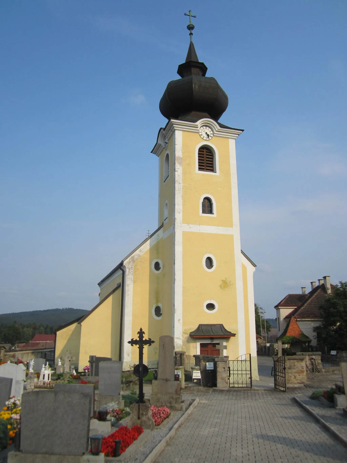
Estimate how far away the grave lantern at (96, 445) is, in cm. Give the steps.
Opposite edges: (96, 434), (96, 455)
True size: about 32.0 cm
Apparent size = 455 - 434 = 21 px
Focal length: about 390 px
Distance = focal length * true size / apparent size = 390 * 32.0 / 21 = 594.3 cm
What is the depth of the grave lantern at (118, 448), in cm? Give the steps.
Opposite edges: (117, 439), (117, 456)
True size: about 28.5 cm
Apparent size = 456 - 439 = 17 px
Distance = focal length * true size / apparent size = 390 * 28.5 / 17 = 653.8 cm
